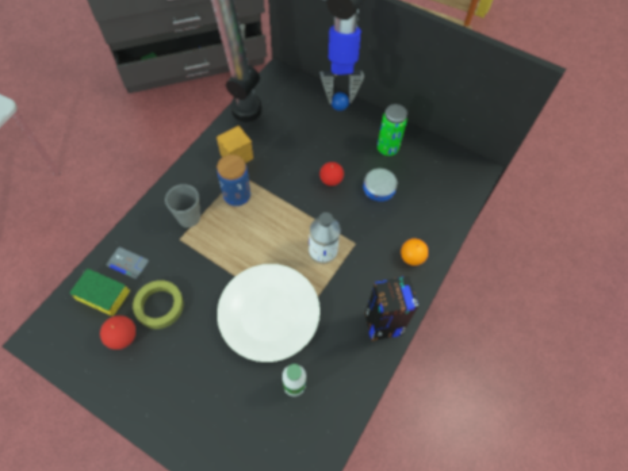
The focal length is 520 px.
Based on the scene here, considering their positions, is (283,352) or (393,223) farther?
(393,223)

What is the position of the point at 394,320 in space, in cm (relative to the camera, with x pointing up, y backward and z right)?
(-17.4, -107.2, 16.7)

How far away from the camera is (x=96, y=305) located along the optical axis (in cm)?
116.9

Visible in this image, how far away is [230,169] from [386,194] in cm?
40.2

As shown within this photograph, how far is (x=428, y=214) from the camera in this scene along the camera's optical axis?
4.408 ft

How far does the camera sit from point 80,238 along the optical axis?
2238 millimetres

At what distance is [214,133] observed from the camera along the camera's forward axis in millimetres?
1451

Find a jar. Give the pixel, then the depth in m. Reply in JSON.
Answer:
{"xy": [391, 129], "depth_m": 1.325}

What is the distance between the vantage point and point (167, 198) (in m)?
1.235

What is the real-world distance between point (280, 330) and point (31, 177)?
1.771 meters

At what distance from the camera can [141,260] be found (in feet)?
4.144

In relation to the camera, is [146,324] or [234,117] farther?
[234,117]

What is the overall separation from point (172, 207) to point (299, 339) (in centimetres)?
44.6

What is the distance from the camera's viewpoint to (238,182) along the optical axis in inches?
48.79

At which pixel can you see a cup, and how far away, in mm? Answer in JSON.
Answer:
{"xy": [183, 202], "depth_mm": 1299}

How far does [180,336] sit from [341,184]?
22.03 inches

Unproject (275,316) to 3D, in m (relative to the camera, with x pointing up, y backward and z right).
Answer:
(-0.185, -1.199, -0.088)

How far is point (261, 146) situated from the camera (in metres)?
1.433

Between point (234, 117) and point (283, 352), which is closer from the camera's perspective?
point (283, 352)
